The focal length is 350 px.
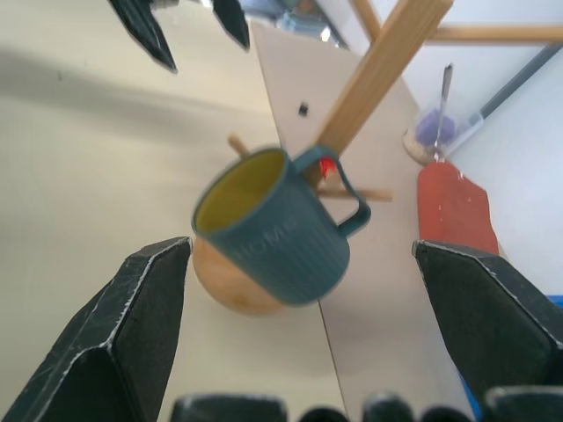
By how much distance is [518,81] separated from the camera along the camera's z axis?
0.761 metres

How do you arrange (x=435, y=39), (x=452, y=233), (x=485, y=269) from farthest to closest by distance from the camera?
(x=452, y=233) → (x=435, y=39) → (x=485, y=269)

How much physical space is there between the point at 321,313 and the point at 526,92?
742 millimetres

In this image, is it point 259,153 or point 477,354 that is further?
point 259,153

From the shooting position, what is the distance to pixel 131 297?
6.5cm

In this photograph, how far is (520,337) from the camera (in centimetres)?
6.3

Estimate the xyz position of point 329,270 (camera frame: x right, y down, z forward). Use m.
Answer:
(0.037, 0.043, 0.251)

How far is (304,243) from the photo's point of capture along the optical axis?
0.231 meters

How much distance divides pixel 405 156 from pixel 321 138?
0.446m

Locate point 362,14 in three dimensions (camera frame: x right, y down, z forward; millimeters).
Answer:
(48, -112, 197)

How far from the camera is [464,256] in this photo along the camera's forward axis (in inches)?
3.14

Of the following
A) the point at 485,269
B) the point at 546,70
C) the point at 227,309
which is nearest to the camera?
the point at 485,269

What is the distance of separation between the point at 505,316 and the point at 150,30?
0.248m

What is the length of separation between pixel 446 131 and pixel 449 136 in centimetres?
1.1

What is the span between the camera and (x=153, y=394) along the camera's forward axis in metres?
0.069

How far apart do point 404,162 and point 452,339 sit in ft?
1.921

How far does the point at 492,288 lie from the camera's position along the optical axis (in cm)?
7.0

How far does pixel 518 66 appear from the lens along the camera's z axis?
77.5 centimetres

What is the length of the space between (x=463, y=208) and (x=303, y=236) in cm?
41.7

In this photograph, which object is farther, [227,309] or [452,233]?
[452,233]

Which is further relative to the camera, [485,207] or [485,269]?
[485,207]

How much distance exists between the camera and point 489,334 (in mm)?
71

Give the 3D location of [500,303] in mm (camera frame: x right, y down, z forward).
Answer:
(44, 18, 68)
